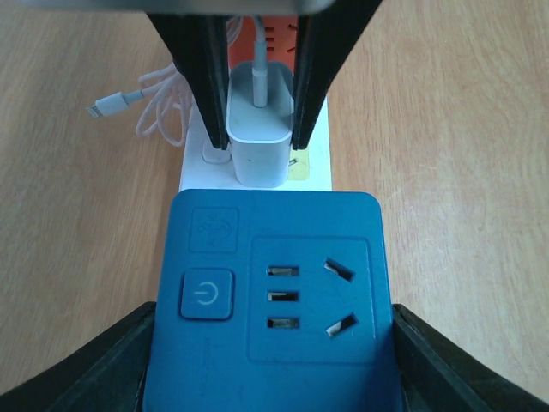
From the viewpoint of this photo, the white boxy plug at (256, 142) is 13.3 centimetres away.
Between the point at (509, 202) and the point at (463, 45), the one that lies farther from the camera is the point at (463, 45).
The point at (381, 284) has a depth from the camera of 8.5 centimetres.
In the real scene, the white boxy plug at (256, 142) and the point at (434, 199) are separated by 12.6 centimetres, point to point.
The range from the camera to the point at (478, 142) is 21.7 centimetres.
